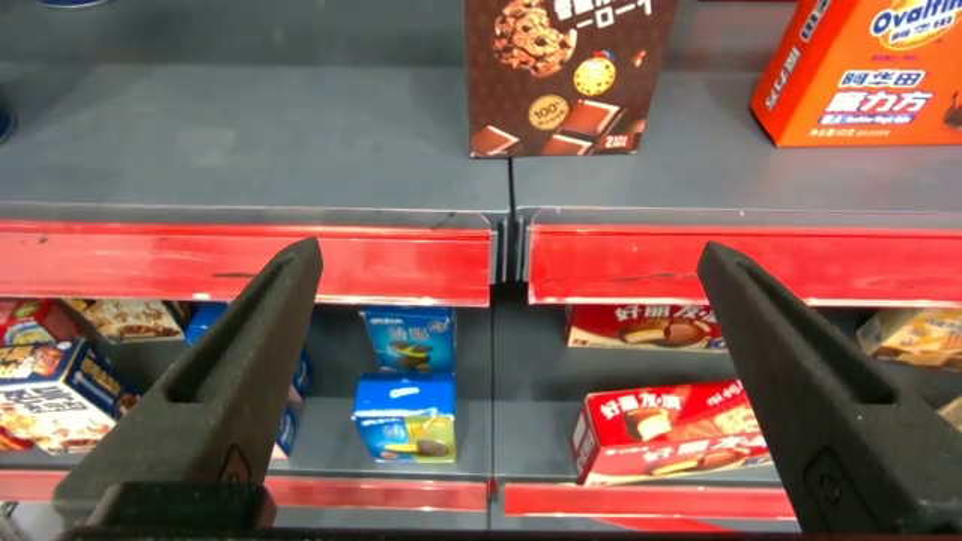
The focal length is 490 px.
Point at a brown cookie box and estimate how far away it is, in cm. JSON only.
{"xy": [568, 75], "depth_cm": 22.7}
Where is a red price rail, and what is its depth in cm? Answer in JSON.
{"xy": [376, 263], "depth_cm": 24.5}
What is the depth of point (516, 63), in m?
0.222
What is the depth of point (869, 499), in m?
0.071
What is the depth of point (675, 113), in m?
0.285
